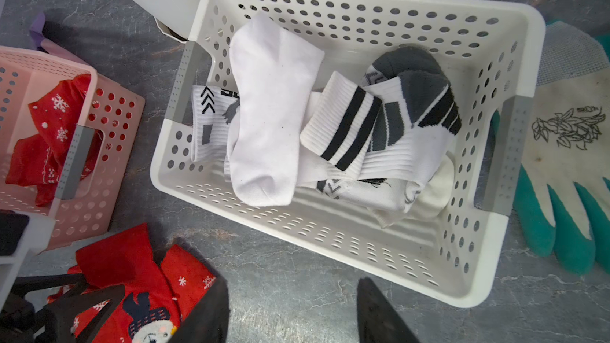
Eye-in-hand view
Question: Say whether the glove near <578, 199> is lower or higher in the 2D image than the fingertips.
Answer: Higher.

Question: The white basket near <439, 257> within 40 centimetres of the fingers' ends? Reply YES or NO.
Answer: YES.

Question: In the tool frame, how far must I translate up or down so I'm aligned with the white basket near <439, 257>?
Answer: 0.089 metres down.

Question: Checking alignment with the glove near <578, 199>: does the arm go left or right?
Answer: Right.

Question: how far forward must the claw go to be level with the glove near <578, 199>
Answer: 0.104 metres.

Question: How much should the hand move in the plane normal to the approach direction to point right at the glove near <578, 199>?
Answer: 0.235 metres right; 0.033 metres down.

